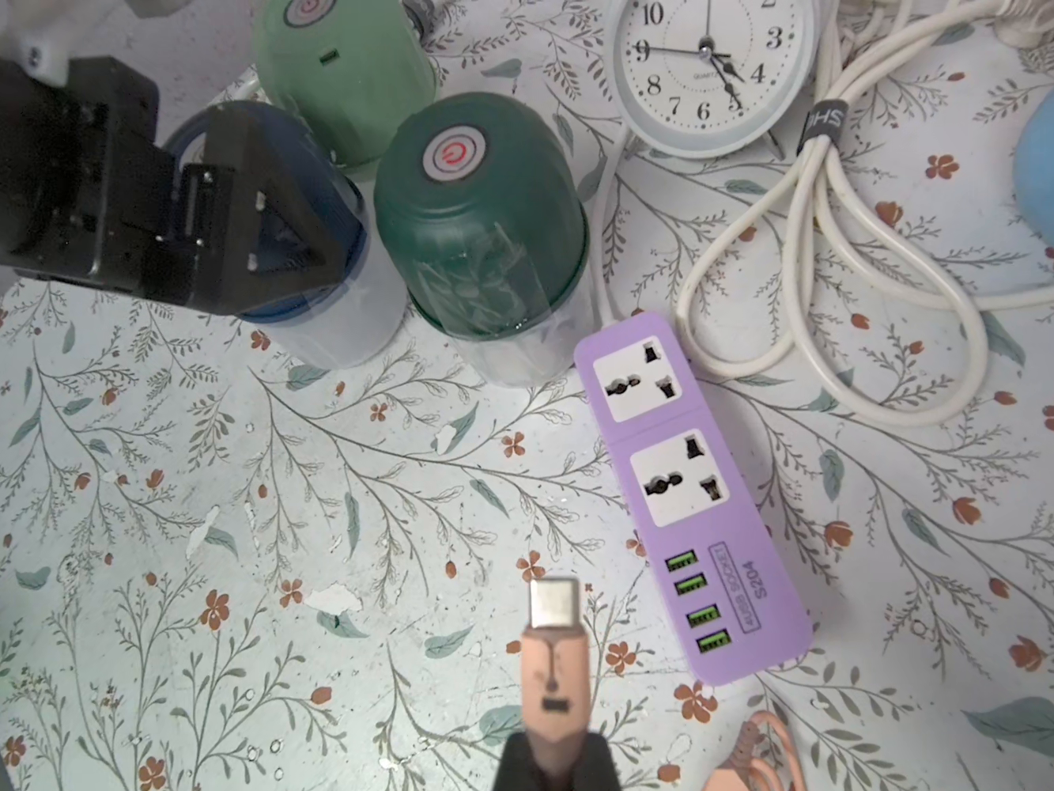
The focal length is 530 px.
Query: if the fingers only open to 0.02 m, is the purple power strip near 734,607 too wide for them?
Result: Yes.
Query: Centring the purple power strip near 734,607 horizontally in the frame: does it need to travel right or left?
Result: Left.
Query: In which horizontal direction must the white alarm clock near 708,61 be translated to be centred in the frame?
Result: Left.
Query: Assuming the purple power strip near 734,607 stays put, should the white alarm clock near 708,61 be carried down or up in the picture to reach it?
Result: Down.
